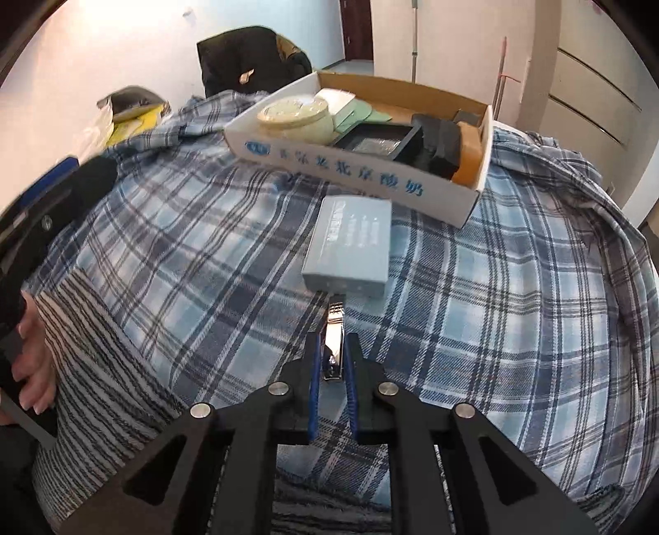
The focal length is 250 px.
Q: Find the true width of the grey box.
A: That'd be about 47 millimetres.
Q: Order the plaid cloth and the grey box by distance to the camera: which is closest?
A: The grey box is nearer.
